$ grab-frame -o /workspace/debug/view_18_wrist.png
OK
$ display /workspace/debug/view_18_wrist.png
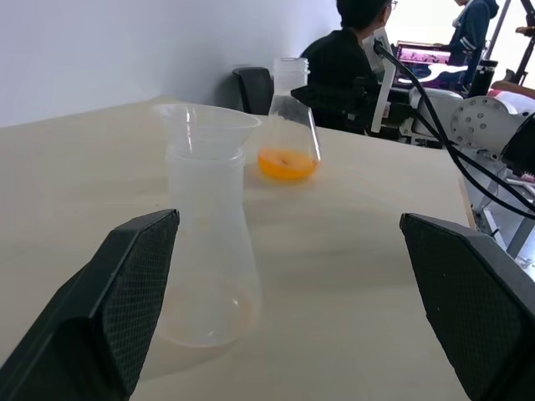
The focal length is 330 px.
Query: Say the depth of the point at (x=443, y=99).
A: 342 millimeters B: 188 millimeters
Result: A: 342 millimeters
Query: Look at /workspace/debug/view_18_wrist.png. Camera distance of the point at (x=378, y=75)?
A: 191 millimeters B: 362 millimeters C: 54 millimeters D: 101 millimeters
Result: B: 362 millimeters
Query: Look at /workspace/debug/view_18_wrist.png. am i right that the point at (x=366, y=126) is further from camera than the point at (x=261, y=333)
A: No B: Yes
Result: B: Yes
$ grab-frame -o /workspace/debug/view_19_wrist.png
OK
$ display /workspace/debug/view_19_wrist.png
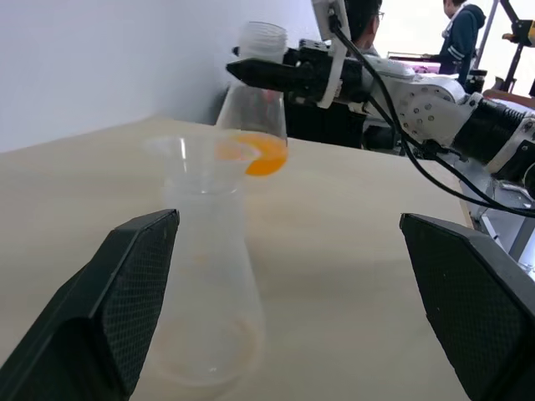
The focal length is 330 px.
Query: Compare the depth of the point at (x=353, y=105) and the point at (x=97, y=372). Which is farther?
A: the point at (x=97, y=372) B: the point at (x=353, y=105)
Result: B: the point at (x=353, y=105)
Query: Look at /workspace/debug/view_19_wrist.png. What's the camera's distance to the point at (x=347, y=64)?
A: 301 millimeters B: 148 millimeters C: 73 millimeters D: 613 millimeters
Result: A: 301 millimeters
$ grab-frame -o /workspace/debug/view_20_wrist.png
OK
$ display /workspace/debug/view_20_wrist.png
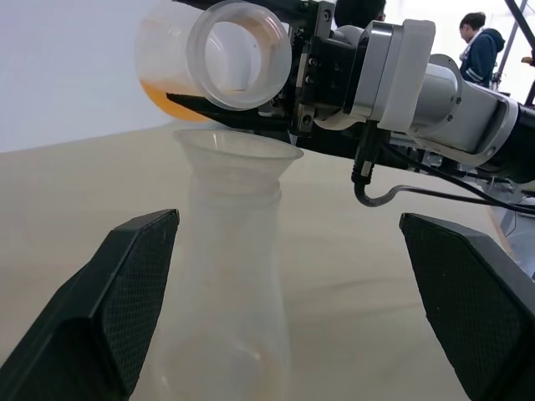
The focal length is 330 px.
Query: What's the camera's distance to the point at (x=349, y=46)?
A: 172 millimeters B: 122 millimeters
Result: A: 172 millimeters
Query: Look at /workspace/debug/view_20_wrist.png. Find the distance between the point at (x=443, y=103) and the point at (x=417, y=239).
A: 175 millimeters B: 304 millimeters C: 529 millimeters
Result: A: 175 millimeters
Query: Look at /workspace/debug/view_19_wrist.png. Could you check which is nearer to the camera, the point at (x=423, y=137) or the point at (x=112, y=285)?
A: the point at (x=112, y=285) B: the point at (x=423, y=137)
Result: A: the point at (x=112, y=285)
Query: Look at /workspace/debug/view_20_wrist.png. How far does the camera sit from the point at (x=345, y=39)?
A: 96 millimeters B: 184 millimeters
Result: B: 184 millimeters
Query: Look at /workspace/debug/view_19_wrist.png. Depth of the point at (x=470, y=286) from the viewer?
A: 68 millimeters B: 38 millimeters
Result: A: 68 millimeters
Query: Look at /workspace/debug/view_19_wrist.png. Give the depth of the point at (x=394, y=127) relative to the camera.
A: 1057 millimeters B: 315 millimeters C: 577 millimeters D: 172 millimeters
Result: B: 315 millimeters
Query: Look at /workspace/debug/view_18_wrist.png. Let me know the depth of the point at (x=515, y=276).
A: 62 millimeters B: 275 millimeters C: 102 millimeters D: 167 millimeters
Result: A: 62 millimeters
